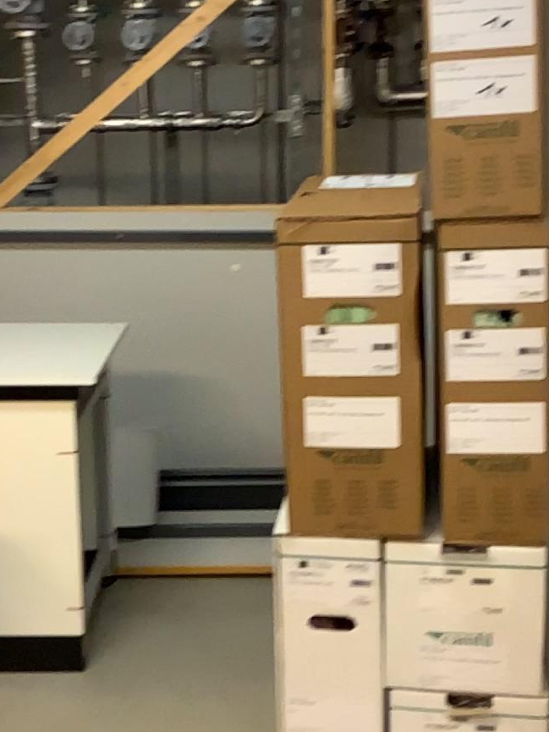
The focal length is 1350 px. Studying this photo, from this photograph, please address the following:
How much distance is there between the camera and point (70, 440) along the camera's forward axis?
341 cm

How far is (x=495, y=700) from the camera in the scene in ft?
8.60

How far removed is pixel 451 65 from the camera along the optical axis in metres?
2.34

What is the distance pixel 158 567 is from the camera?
159 inches

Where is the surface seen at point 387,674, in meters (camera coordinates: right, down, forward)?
(0.22, 0.60, 2.63)

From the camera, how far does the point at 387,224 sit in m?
2.54

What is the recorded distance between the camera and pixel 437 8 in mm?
2304

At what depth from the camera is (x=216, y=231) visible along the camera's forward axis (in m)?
4.29

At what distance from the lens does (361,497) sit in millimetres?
2553

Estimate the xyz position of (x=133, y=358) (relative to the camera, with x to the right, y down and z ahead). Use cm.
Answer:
(-46, -3, 437)

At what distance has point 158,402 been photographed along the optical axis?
4.41 m
